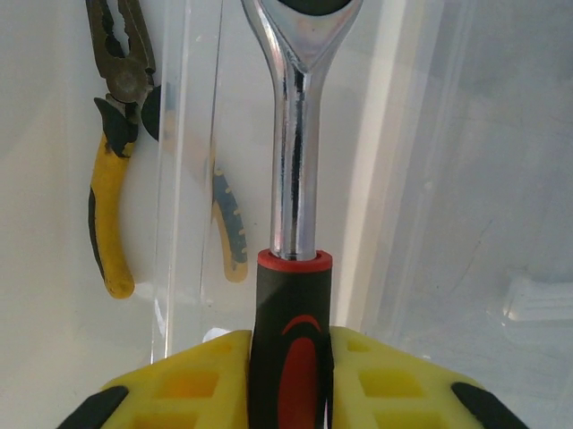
the pliers @ [112, 179] offset from gripper (L/R):
Left 82 millimeters
TCP correction for the chrome ratchet wrench @ [295, 179]:
Right 1 millimeter, then up 46 millimeters
the pliers @ [112, 179] vertical alignment error from the gripper's centerline, hand camera:
Up 15 millimeters
